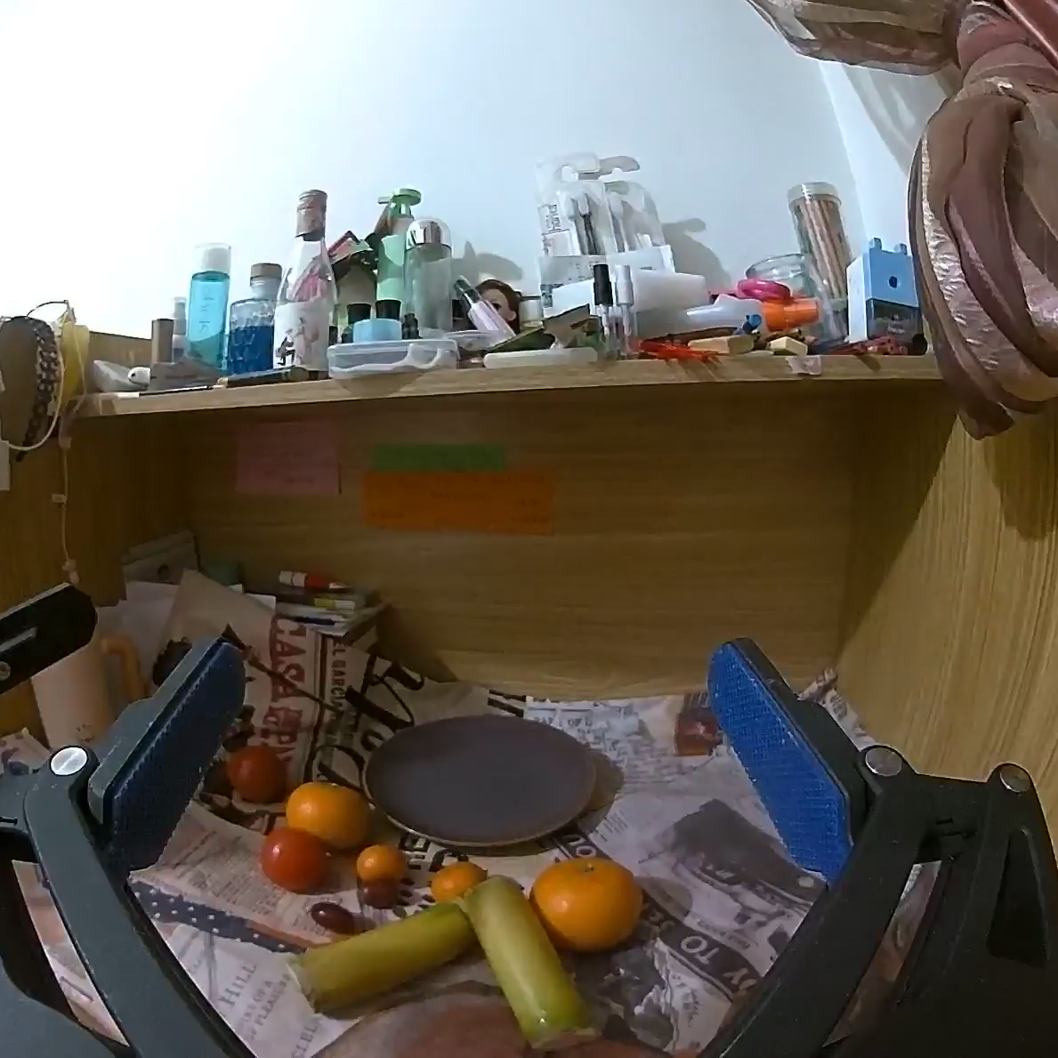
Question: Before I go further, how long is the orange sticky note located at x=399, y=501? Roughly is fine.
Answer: 201 mm

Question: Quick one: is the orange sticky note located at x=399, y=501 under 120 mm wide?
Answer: Yes

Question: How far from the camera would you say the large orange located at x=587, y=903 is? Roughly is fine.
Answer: 227 mm

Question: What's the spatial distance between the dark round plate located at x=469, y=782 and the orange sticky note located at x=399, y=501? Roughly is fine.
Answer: 294 mm

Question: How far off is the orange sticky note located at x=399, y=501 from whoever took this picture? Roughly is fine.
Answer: 576 mm

